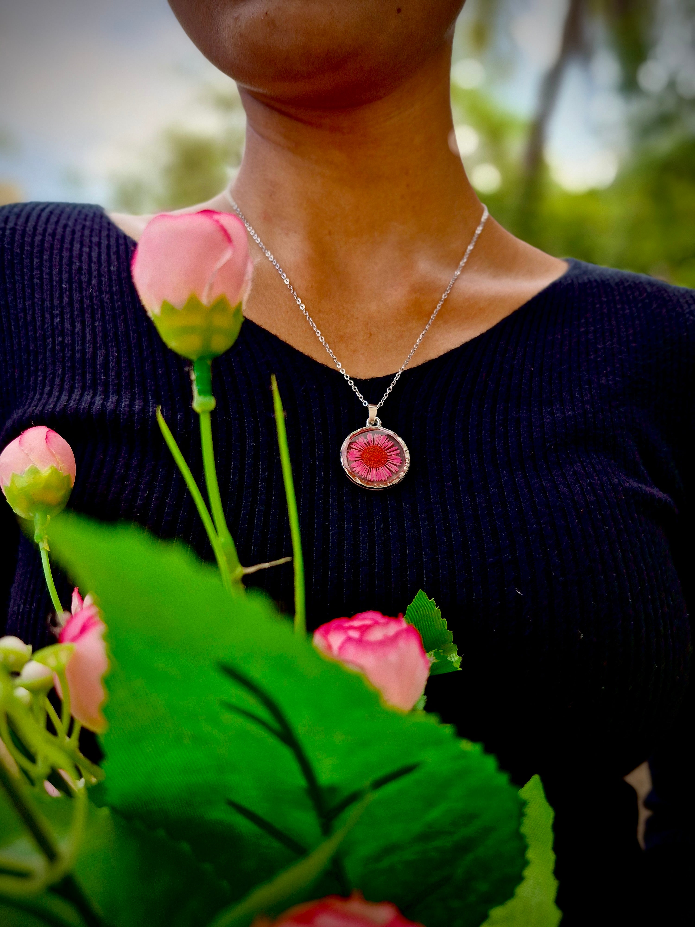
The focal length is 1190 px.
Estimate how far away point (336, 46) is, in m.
0.56
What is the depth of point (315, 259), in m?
0.66
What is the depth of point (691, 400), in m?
0.65
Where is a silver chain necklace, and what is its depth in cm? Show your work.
Location: (372, 440)
Endpoints: (227, 190), (386, 488)
Size in the image = √((386 − 227)² + (488 − 190)²) = 338 px
Physical size ≈ 16.1 cm
Distance = focal length × physical size ÷ size in the image = 1190 × 16.1 ÷ 338 = 56.7 cm
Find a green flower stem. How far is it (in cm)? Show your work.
Location: (291, 514)
Endpoints: (274, 376), (304, 632)
Size in the image = √((304 − 274)² + (632 − 376)²) = 258 px
Physical size ≈ 7.1 cm
Distance = focal length × physical size ÷ size in the image = 1190 × 7.1 ÷ 258 = 32.7 cm
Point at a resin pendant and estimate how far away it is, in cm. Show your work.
Location: (374, 455)
Endpoints: (359, 428), (392, 485)
Size in the image = √((392 − 359)² + (485 − 428)²) = 66 px
Physical size ≈ 3.1 cm
Distance = focal length × physical size ÷ size in the image = 1190 × 3.1 ÷ 66 = 55.9 cm
